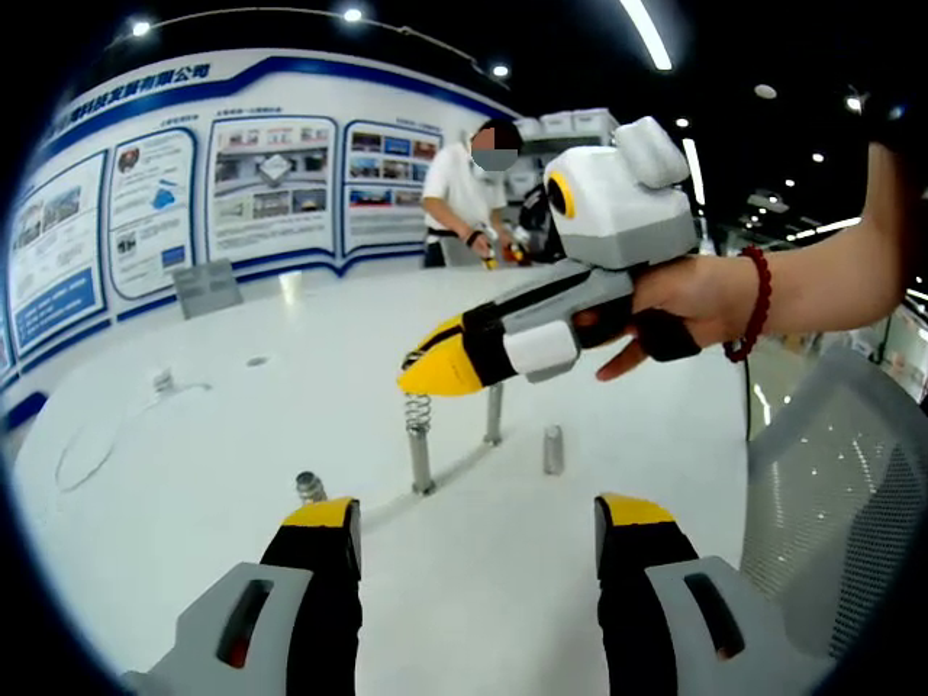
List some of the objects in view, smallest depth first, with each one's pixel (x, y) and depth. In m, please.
1. metal cylinder: [309, 487]; 0.138 m
2. metal cylinder: [424, 485]; 0.203 m
3. metal cylinder: [553, 453]; 0.241 m
4. metal cylinder: [493, 435]; 0.260 m
5. gray mesh chair: [456, 253]; 1.480 m

